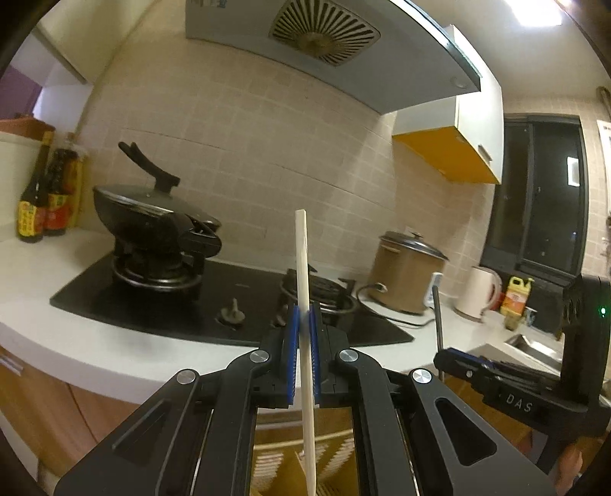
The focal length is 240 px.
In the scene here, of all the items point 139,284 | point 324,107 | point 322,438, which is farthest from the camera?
point 324,107

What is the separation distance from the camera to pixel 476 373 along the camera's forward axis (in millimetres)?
128

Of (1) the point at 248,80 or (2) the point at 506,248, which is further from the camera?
(2) the point at 506,248

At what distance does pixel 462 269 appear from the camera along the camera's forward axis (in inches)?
43.43

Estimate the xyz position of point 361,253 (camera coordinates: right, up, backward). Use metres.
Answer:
(0.251, 0.003, -1.020)

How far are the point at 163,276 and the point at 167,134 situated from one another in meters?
0.503

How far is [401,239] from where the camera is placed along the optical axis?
0.738 meters

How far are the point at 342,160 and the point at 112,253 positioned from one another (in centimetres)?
84.7

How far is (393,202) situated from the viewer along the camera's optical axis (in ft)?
3.378

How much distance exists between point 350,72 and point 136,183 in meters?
0.837

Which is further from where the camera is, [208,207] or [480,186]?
[480,186]

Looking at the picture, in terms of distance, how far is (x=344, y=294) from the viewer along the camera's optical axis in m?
0.618

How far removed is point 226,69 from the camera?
610 millimetres

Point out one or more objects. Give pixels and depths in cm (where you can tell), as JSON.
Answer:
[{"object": "kettle", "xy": [477, 298], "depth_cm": 85.3}, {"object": "spoon handle", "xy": [437, 313]}, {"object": "pale chopstick", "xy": [301, 248], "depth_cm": 15.0}]

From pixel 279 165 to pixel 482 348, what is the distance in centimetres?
95.5

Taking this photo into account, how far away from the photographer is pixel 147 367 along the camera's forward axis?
202 millimetres

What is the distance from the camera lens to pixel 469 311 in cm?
87.4

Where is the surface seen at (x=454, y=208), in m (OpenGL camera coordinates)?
(0.868, 0.266, -1.154)
